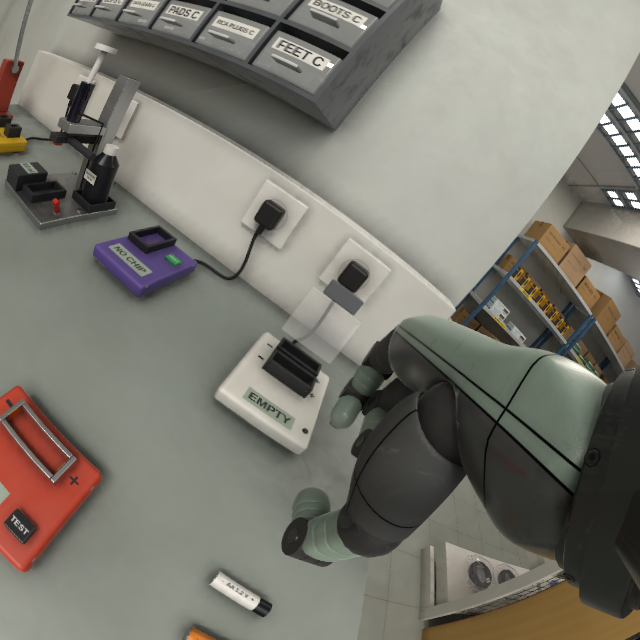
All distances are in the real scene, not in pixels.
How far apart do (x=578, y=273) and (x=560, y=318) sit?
54.5cm

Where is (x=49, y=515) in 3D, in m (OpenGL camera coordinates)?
(-0.166, -0.120, -0.107)

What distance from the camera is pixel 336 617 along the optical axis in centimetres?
17.5

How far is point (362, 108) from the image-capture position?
0.425 m

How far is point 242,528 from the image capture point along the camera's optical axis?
0.208 metres

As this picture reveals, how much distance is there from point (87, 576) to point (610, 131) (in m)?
2.904

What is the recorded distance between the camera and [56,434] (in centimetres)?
14.8

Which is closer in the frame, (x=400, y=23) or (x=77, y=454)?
(x=77, y=454)

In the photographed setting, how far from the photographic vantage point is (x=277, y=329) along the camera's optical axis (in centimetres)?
47.5

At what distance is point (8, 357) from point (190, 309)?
24.1cm

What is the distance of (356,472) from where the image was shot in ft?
0.320

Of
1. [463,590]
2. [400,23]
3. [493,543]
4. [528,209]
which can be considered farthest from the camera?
[493,543]

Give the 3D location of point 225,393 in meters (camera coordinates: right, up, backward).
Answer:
(-0.093, -0.072, -0.286)

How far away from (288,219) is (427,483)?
0.438 metres

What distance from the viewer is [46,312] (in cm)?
22.4

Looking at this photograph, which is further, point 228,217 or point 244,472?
point 228,217

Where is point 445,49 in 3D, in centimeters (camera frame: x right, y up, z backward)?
(21.6, 46.5, -34.8)

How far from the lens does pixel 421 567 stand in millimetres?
1165

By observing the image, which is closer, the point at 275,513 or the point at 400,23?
the point at 275,513

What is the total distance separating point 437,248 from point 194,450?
47.0cm

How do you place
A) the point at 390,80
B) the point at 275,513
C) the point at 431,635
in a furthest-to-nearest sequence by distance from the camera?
1. the point at 431,635
2. the point at 390,80
3. the point at 275,513

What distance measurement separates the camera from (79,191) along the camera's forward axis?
35.8cm

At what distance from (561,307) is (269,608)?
4131mm
